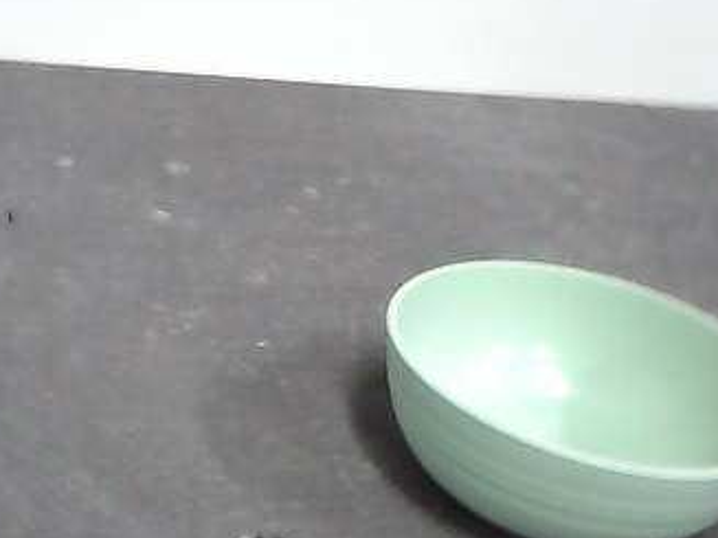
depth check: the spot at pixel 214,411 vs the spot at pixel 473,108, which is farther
the spot at pixel 473,108
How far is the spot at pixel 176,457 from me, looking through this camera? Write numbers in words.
thirty-four centimetres
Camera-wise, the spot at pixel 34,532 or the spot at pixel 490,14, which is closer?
the spot at pixel 34,532
